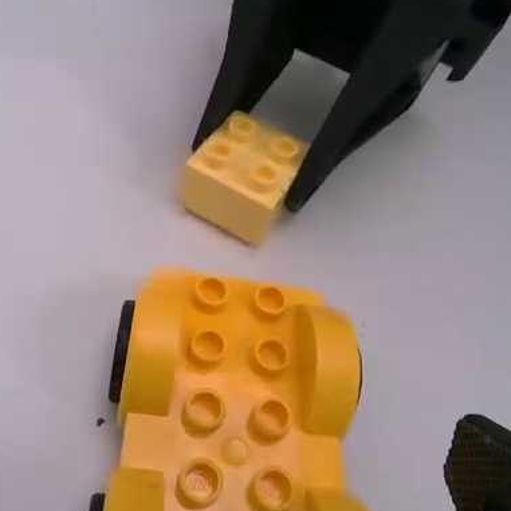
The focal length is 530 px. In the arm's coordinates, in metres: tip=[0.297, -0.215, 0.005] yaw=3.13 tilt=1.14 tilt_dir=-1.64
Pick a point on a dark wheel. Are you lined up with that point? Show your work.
Dark wheel: pixel (126, 315)
Spot straight below the gripper: (187, 481)
Offset right in the image ≈ -0.016 m
Offset up in the image ≈ 0.038 m
Image right, in the arm's axes = (cos(yaw), sin(yaw)) = (cos(3.13), sin(3.13)) = (-1.000, 0.012)
Image up, in the arm's axes = (-sin(yaw), cos(yaw)) = (-0.012, -1.000)
Move = offset right * image right + offset up * image up = -0.016 * (-1.000, 0.012) + 0.038 * (-0.012, -1.000) = (0.016, -0.038) m
Goal = tip + move = (0.297, -0.215) + (0.016, -0.038) = (0.313, -0.253) m
Length of the move = sqrt(0.016^2 + (-0.038)^2) = 0.041 m
Lined up (within 0.02 m)? 0.041 >= 0.02, so no
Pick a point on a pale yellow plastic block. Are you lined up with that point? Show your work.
Pale yellow plastic block: pixel (236, 179)
Spot straight below the gripper: (187, 481)
Offset right in the image ≈ 0.015 m
Offset up in the image ≈ 0.094 m
Image right, in the arm's axes = (cos(yaw), sin(yaw)) = (cos(3.13), sin(3.13)) = (-1.000, 0.012)
Image up, in the arm's axes = (-sin(yaw), cos(yaw)) = (-0.012, -1.000)
Move = offset right * image right + offset up * image up = 0.015 * (-1.000, 0.012) + 0.094 * (-0.012, -1.000) = (-0.016, -0.094) m
Goal = tip + move = (0.297, -0.215) + (-0.016, -0.094) = (0.281, -0.309) m
Length of the move = sqrt((-0.016)^2 + (-0.094)^2) = 0.095 m
Lined up (within 0.02 m)? 0.095 >= 0.02, so no
